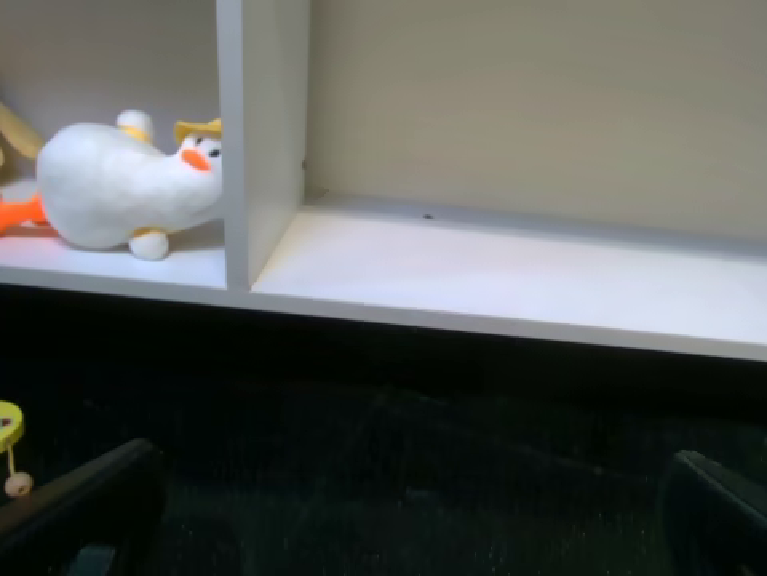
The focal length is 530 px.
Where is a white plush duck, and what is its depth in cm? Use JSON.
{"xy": [125, 194], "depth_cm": 30.3}
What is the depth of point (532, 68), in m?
0.429
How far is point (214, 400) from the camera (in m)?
0.344
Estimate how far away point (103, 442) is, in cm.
30.3
